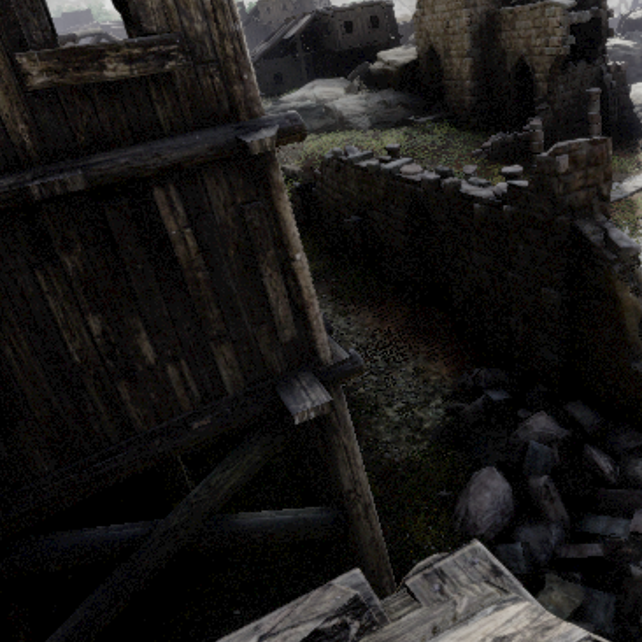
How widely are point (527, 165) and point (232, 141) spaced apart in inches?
920

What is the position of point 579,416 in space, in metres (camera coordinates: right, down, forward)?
(4.74, 1.68, 10.38)

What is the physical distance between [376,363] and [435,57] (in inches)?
1022

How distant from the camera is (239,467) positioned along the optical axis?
659 centimetres

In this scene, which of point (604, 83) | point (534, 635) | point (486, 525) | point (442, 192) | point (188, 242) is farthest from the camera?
point (604, 83)

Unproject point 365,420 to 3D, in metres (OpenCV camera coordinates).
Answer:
(0.99, 2.06, 12.44)

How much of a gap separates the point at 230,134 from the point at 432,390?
30.4 feet

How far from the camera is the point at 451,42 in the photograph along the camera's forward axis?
97.6 feet

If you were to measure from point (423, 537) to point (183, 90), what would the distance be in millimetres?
7708

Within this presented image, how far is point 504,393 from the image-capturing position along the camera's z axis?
38.4 ft

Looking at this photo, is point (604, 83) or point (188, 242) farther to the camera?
point (604, 83)

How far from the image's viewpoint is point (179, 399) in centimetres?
603

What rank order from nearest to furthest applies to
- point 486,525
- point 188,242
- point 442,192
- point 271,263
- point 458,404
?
point 188,242 < point 271,263 < point 486,525 < point 458,404 < point 442,192

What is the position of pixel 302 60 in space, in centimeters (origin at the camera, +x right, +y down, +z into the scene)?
(-143, -2078, 4241)

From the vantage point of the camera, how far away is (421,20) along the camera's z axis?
3174 centimetres

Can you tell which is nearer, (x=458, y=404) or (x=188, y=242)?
(x=188, y=242)

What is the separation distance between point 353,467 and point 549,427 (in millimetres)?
4824

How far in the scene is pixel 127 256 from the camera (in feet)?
17.1

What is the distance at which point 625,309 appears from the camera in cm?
932

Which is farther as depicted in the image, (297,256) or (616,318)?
(616,318)

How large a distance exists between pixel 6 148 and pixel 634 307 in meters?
9.25

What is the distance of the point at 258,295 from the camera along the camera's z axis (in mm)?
5991

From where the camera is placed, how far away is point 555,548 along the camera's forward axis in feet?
29.2
